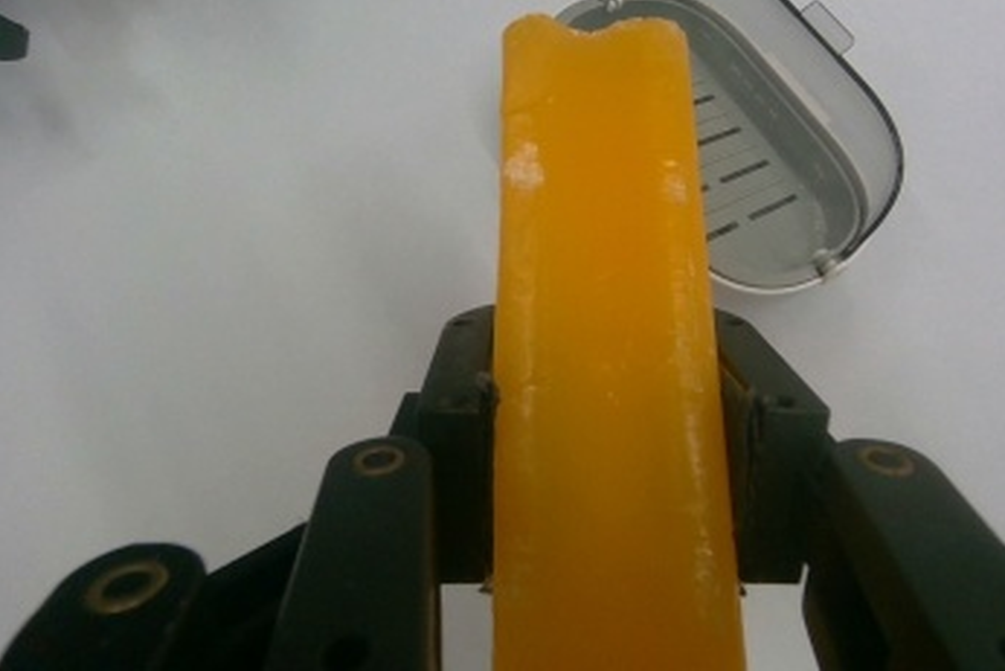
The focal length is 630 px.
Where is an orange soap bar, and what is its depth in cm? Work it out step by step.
Pixel: (605, 338)
Opposite edges: (496, 347), (716, 340)
Size in the image = √((716 − 496)² + (347 − 340)²) = 220 px
Physical size ≈ 3.0 cm
Depth = focal length × physical size / size in the image = 630 × 3.0 / 220 = 8.6 cm
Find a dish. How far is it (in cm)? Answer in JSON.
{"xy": [782, 164], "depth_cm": 22.2}
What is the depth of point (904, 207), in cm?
24.9
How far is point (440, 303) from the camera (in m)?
0.234
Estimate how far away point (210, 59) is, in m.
0.265
